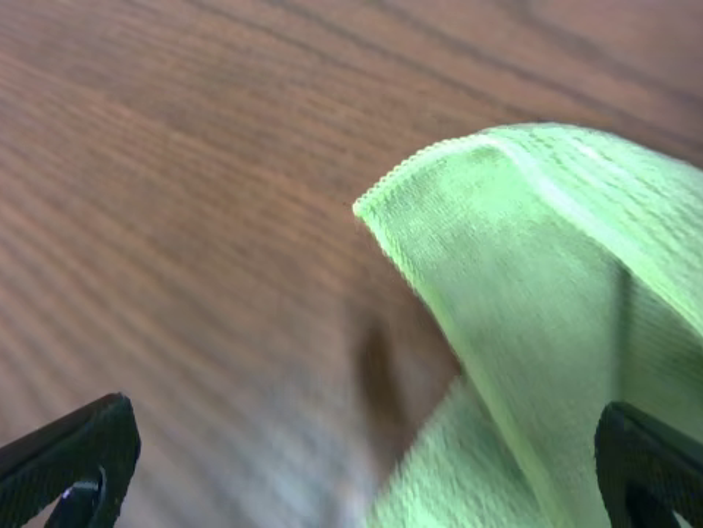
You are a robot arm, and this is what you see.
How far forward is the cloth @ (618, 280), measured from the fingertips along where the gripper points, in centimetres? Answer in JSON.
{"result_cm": 5.2}
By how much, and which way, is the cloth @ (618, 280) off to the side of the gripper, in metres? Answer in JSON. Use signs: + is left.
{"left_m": -0.075}
